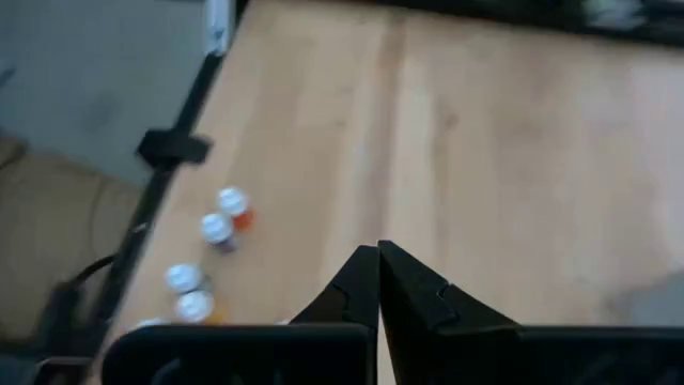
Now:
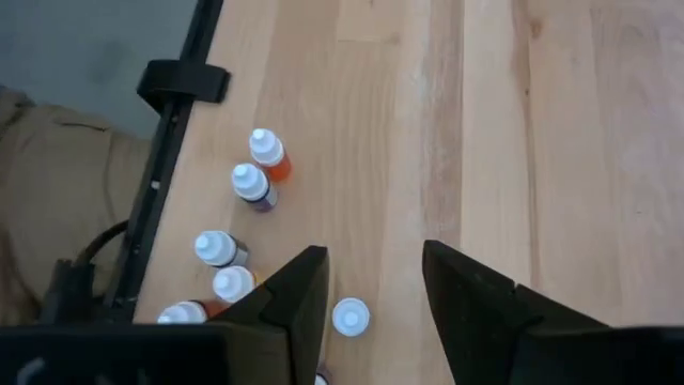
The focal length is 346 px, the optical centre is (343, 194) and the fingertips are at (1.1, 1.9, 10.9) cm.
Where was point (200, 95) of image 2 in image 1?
[186, 158]
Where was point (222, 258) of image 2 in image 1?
[189, 285]
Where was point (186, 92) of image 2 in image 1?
[174, 155]
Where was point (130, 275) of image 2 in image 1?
[112, 300]
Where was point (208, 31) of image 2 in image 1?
[198, 108]
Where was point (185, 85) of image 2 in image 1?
[174, 149]
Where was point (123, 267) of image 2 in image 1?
[105, 294]
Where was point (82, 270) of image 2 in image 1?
[72, 294]
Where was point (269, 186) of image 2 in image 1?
[233, 232]
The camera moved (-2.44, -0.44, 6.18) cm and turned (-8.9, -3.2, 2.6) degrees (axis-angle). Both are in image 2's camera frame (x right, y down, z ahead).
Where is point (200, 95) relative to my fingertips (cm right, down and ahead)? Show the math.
Match in image 1: (186, 158)
Lens distortion: small
Corrected for the turn = (186, 158) rotated by (8.9, 3.2, -2.6) degrees = (202, 111)
Disparity in y = 111 − 95 = 16 px
Pixels from centre = 111 − 194 = -83 px
Depth = (focal length × move down − pixels from centre × move ahead) ÷ disparity = (346 × (-0.44) − (-83) × 6.18) ÷ 16 = (-152.24 − (-512.94)) ÷ 16 = 360.7 ÷ 16 = 22.5 cm
Right of the camera = (x − centre x) × depth ÷ focal length = (200 − 343) × 22.5 ÷ 346 = -9.3 cm
Down from the camera = (y − centre y) × depth ÷ focal length = (95 − 194) × 22.5 ÷ 346 = -6.4 cm
From the fingertips = (right, down, depth) − fingertips = (-9.3, -6.4, 22.5) − (1.1, 1.9, 10.9) = (-10.4, -8.3, 11.6) cm
Is that point where the fingertips would close? no
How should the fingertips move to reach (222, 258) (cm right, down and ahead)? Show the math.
Match in image 1: (189, 285)
Lens distortion: small
Corrected for the turn = (189, 285) rotated by (8.9, 3.2, -2.6) degrees = (219, 234)
Disparity in y = 234 − 258 = -24 px
Pixels from centre = 234 − 194 = 40 px
Depth = (focal length × move down − pixels from centre × move ahead) ÷ disparity = (346 × (-0.44) − 40 × 6.18) ÷ (-24) = (-152.24 − 247.2) ÷ (-24) = -399.44 ÷ (-24) = 16.6 cm
Right of the camera = (x − centre x) × depth ÷ focal length = (222 − 343) × 16.6 ÷ 346 = -5.8 cm
Down from the camera = (y − centre y) × depth ÷ focal length = (258 − 194) × 16.6 ÷ 346 = 3.1 cm
From the fingertips = (right, down, depth) − fingertips = (-5.8, 3.1, 16.6) − (1.1, 1.9, 10.9) = (-6.9, 1.2, 5.7) cm
Is that point where the fingertips would close? no
